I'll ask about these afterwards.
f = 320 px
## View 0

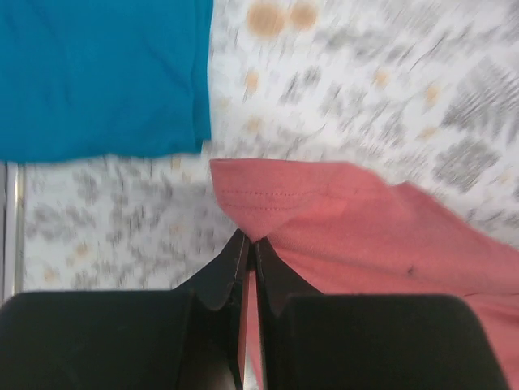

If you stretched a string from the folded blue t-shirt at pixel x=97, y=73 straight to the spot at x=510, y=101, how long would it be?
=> approx. 434 millimeters
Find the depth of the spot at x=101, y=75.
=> approx. 302 millimeters
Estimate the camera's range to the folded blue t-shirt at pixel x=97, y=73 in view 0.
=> approx. 302 millimeters
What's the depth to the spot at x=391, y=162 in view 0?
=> approx. 338 millimeters
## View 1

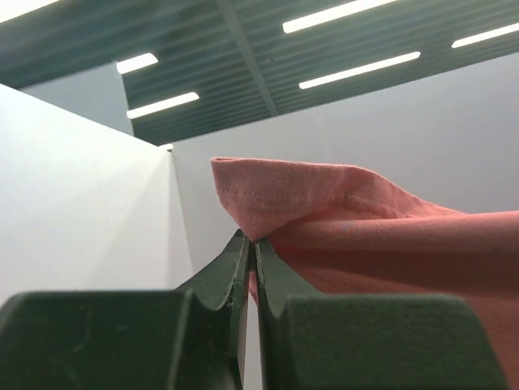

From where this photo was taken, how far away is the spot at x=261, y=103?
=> approx. 3224 millimeters
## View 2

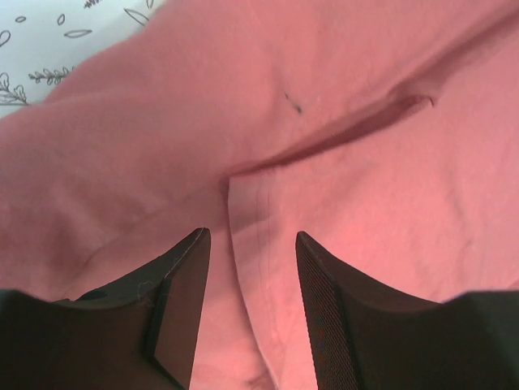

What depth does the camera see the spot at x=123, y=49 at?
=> approx. 118 millimeters
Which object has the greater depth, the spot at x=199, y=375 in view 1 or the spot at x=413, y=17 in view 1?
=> the spot at x=413, y=17 in view 1
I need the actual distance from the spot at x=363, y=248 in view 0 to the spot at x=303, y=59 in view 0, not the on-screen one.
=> approx. 210 millimeters
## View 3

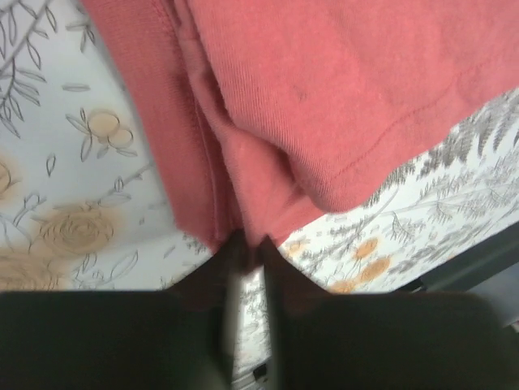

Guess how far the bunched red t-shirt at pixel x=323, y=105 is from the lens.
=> approx. 104 millimeters
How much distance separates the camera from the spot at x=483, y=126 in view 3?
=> approx. 191 millimeters
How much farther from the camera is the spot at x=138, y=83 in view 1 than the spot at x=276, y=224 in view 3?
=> 2538 millimeters
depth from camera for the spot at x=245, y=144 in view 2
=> approx. 149 millimeters
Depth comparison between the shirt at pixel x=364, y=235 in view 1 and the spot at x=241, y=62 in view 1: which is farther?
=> the spot at x=241, y=62 in view 1
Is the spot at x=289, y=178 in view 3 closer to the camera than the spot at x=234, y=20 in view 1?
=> yep
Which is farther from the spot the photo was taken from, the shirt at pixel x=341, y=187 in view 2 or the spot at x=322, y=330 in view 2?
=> the shirt at pixel x=341, y=187 in view 2
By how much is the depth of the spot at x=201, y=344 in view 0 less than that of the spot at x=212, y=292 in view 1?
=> 36 millimeters
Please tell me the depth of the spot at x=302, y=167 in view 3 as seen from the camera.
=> approx. 107 millimeters
